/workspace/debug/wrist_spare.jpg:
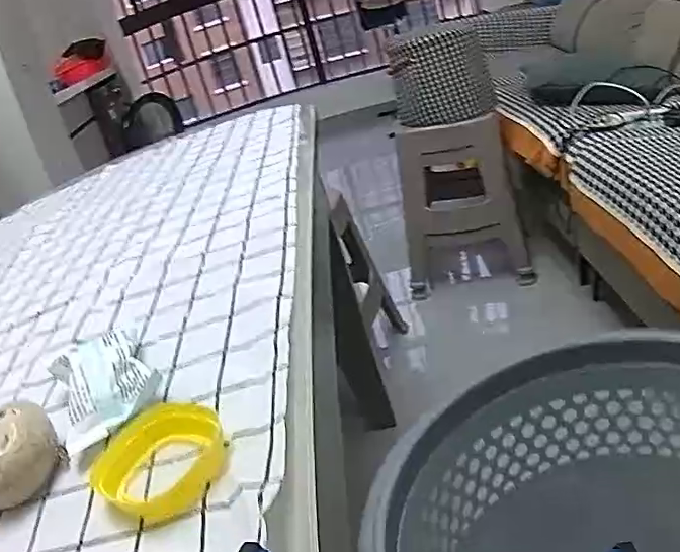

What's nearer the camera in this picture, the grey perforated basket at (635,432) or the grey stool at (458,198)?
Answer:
The grey perforated basket
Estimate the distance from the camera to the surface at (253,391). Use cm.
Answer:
35cm
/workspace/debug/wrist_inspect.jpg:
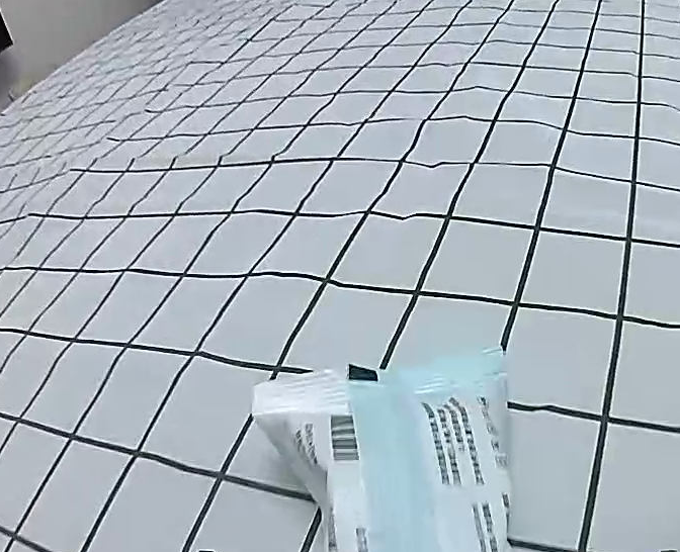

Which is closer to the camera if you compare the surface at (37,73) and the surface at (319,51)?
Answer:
The surface at (319,51)
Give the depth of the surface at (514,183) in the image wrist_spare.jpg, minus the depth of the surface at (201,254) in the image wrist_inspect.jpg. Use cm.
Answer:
143cm
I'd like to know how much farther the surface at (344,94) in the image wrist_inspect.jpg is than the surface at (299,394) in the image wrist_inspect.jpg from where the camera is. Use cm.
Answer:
24cm
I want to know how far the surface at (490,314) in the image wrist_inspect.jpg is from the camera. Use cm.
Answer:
22cm
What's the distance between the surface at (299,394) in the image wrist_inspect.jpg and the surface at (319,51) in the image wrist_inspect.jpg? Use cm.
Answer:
39cm
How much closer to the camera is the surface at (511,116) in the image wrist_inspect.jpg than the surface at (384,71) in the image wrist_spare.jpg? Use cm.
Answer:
354cm
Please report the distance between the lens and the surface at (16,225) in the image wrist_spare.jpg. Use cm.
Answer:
104cm
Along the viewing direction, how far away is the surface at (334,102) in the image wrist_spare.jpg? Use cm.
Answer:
392cm
